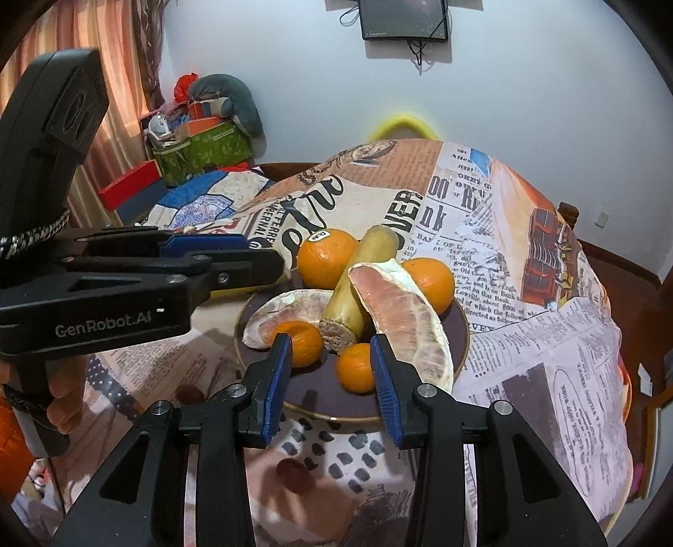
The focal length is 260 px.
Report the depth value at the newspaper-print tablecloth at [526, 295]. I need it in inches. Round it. 9 in
